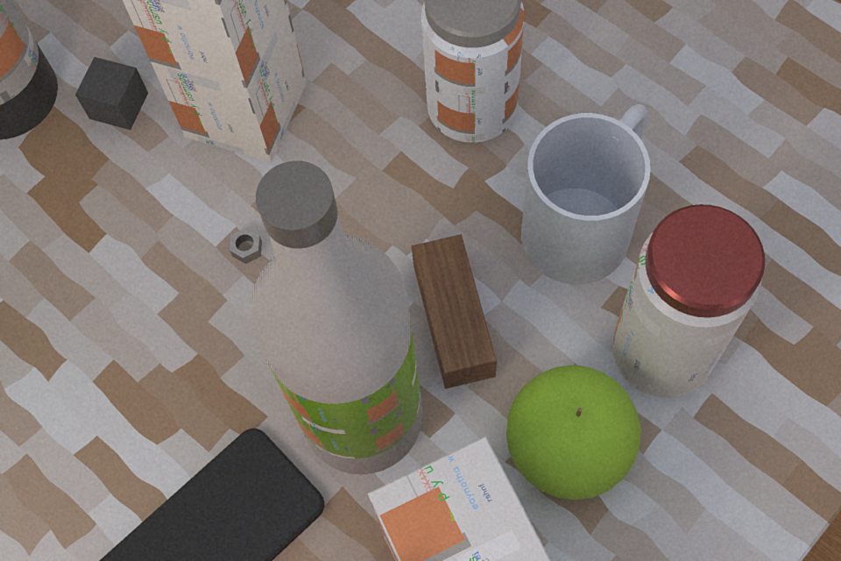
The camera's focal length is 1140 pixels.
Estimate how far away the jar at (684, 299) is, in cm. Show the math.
Physical size ≈ 6.3 cm
Edges: (635, 269), (735, 331)
Size in pixels = √((735 − 635)² + (331 − 269)²) = 118 px
Depth = focal length × physical size ÷ size in pixels = 1140 × 6.3 ÷ 118 = 60.9 cm
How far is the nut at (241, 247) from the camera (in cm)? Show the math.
Physical size ≈ 2.2 cm
Edges: (231, 253), (260, 238)
Size in pixels = √((260 − 231)² + (253 − 238)²) = 33 px
Depth = focal length × physical size ÷ size in pixels = 1140 × 2.2 ÷ 33 = 76.0 cm
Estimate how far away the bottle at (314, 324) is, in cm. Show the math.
Physical size ≈ 7.4 cm
Edges: (262, 351), (403, 281)
Size in pixels = √((403 − 262)² + (351 − 281)²) = 157 px
Depth = focal length × physical size ÷ size in pixels = 1140 × 7.4 ÷ 157 = 53.7 cm
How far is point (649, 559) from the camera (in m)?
0.674
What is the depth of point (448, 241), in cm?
72.5
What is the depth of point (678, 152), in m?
0.780
